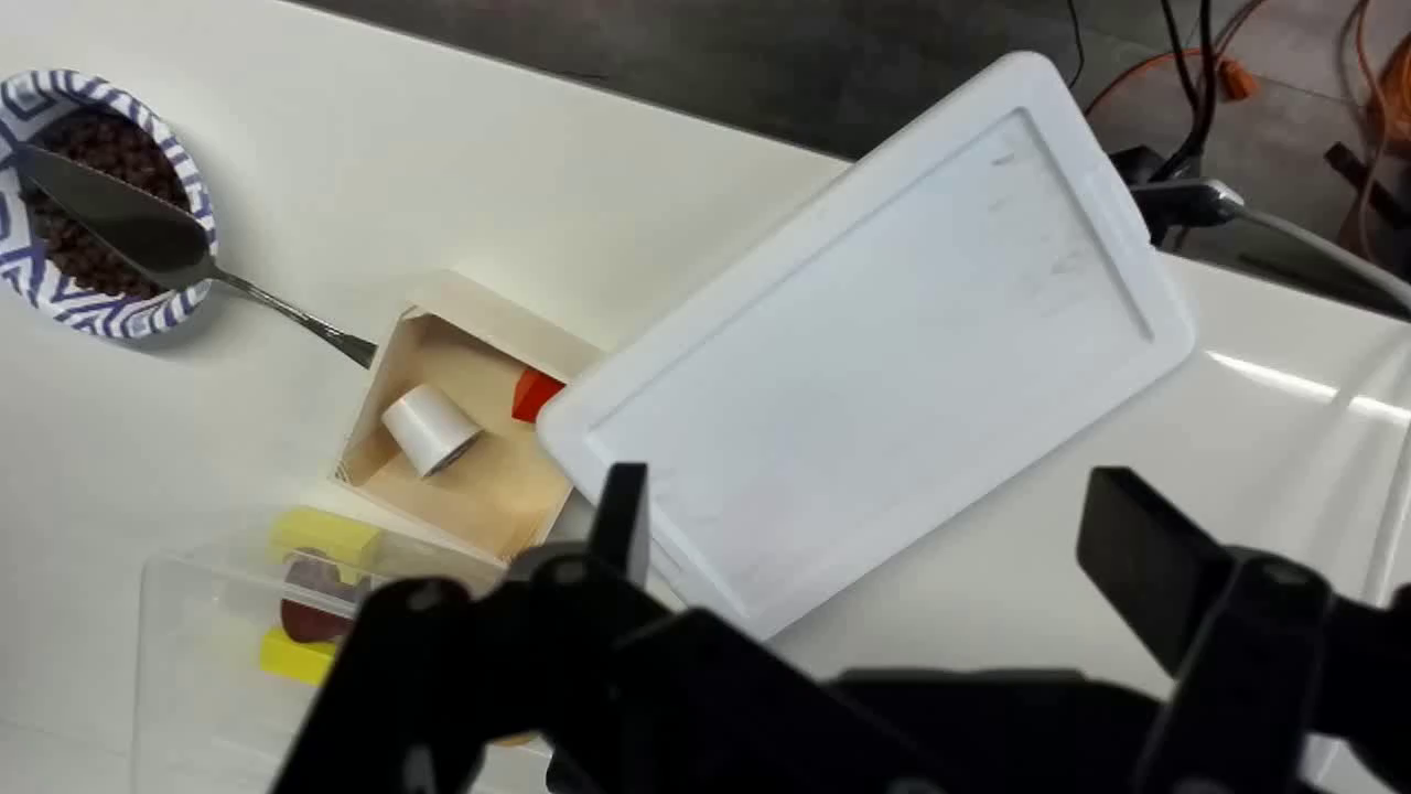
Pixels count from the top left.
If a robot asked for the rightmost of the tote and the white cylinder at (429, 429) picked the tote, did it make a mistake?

yes

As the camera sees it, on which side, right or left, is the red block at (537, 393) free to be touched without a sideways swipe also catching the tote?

right

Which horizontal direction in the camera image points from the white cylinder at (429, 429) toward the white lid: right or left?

right

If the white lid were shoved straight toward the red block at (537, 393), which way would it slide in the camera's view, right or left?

left

